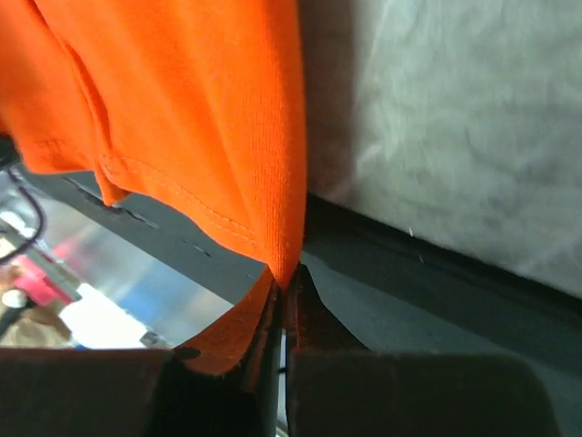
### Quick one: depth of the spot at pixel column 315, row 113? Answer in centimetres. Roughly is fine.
10 centimetres

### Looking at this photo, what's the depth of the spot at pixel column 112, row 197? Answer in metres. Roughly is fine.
0.21 metres

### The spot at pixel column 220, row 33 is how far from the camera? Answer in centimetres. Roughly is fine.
9 centimetres

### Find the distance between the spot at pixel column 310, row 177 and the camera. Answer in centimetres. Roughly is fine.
12 centimetres

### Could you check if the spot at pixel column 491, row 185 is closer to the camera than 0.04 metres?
No

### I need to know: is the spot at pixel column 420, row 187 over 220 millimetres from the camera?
No

